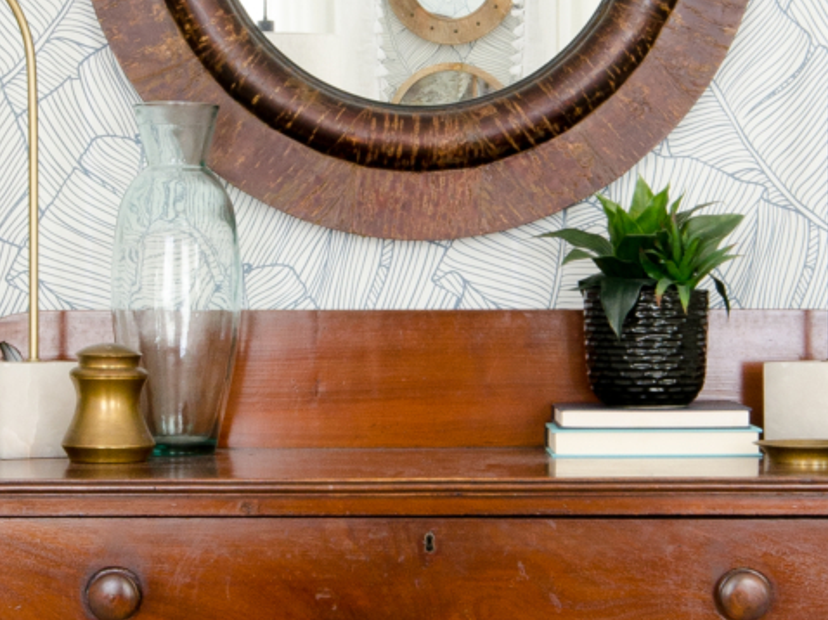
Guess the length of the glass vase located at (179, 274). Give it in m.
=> Roughly 0.3 m
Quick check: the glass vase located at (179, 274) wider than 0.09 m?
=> Yes
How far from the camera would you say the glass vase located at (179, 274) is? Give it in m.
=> Roughly 2.4 m
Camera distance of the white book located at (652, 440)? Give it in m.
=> Roughly 2.2 m
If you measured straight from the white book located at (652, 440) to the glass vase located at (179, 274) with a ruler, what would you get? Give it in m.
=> Roughly 0.5 m
